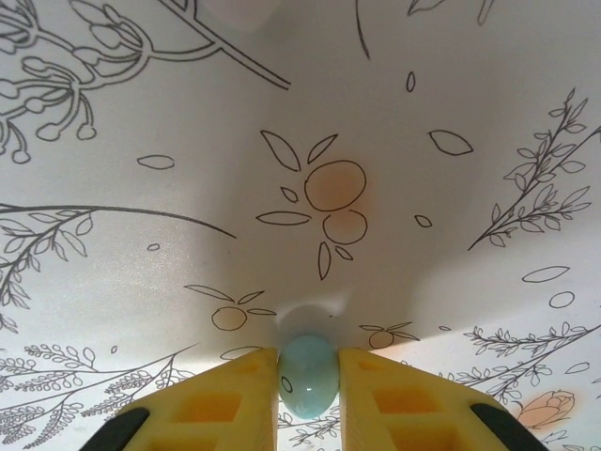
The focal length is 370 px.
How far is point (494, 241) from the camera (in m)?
0.084
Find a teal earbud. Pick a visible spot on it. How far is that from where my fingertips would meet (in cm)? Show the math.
Where the fingertips would meet: at (307, 364), depth ≈ 9.3 cm
Teal earbud: at (308, 376), depth ≈ 8.6 cm
Forward = object depth - fingertip depth = 8.6 - 9.3 = -0.7 cm
Right of the fingertips ≈ 0.0 cm
Down from the fingertips ≈ 0.0 cm
Distance = √(forward² + right² + down²) = √((-0.7)² + 0.0² + 0.0²) = 0.7 cm
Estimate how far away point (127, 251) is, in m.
0.080
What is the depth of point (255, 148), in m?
0.071
